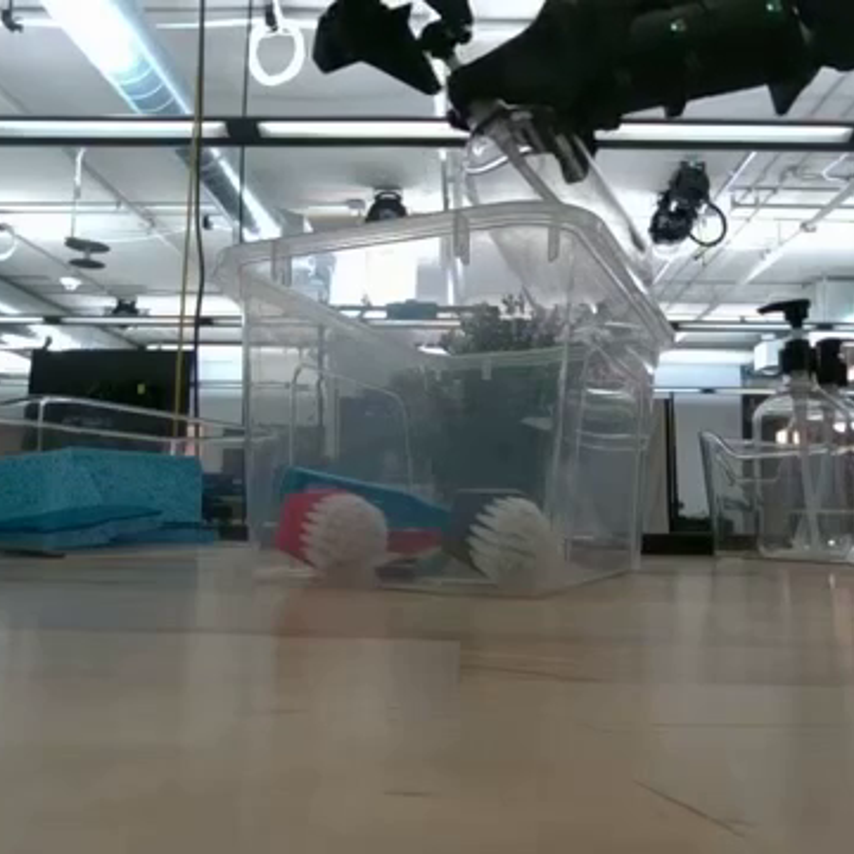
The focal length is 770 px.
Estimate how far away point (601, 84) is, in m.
0.49
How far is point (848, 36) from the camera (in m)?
0.46
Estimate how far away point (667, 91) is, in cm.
46.9
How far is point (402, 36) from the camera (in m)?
0.50
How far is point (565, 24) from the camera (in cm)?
43.0
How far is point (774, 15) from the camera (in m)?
0.45
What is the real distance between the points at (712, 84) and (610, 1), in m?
0.12
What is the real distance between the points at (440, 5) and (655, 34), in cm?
12.6
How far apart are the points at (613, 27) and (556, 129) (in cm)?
10.7
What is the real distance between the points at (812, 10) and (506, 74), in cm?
18.8
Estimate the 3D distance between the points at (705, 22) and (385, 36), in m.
0.20
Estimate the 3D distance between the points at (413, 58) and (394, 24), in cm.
2.9
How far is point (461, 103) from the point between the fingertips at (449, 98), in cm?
1.6
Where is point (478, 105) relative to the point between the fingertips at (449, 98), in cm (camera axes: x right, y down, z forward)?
1.8, -0.2, 1.5
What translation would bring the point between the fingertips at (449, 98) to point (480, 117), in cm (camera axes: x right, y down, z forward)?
1.9, 0.6, 1.3
